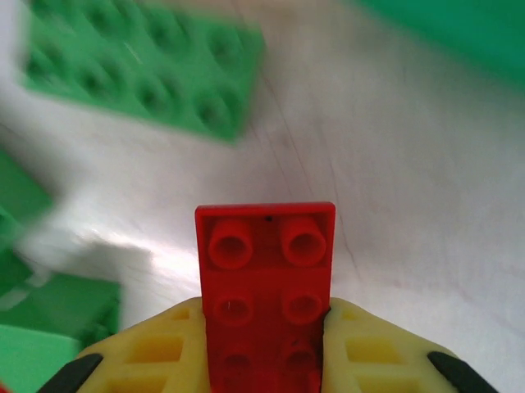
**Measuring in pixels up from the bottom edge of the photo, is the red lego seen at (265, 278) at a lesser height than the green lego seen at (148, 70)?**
Yes.

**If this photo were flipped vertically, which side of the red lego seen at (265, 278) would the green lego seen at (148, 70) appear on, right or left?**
Left.

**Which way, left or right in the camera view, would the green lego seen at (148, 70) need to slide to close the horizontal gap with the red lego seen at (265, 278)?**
Right.

